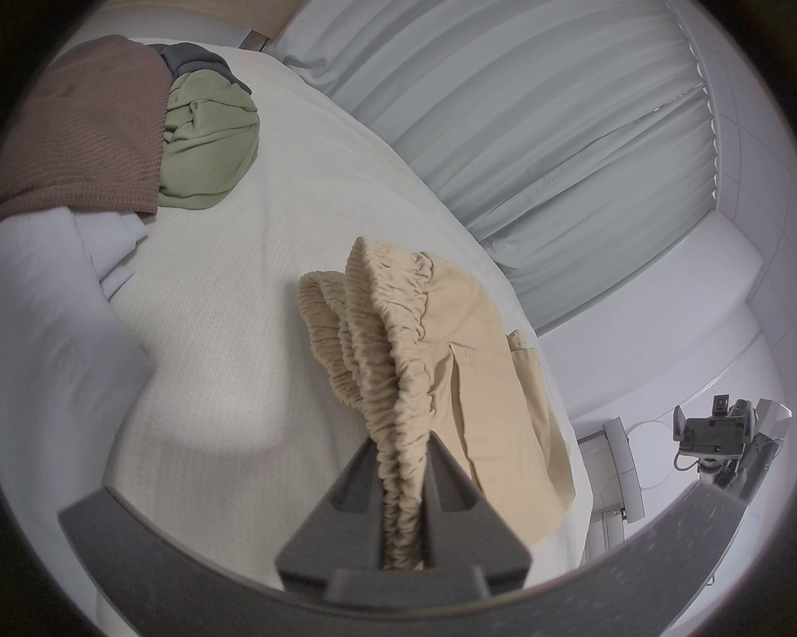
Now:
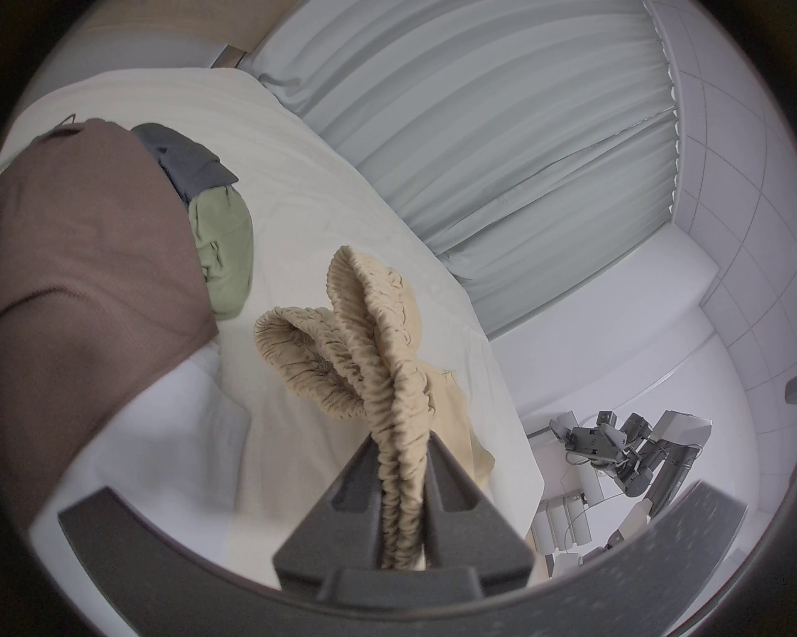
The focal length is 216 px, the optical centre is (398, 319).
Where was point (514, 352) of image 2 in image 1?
[560, 351]
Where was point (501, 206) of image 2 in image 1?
[547, 186]
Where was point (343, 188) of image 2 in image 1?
[377, 152]
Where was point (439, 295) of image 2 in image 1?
[488, 276]
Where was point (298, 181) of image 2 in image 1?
[325, 128]
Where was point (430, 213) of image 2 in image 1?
[471, 195]
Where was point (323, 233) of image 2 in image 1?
[354, 171]
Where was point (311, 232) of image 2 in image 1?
[338, 164]
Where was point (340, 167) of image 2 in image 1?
[373, 139]
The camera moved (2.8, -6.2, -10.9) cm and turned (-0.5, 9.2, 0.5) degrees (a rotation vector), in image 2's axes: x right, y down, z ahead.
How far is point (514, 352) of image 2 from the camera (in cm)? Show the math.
Same point in image 1: (560, 351)
Lens distortion: too large to triangulate
Estimated depth ≈ 200.3 cm
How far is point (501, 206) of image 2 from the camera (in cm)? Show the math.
Same point in image 1: (547, 186)
Lens distortion: too large to triangulate
Estimated depth ≈ 112.8 cm
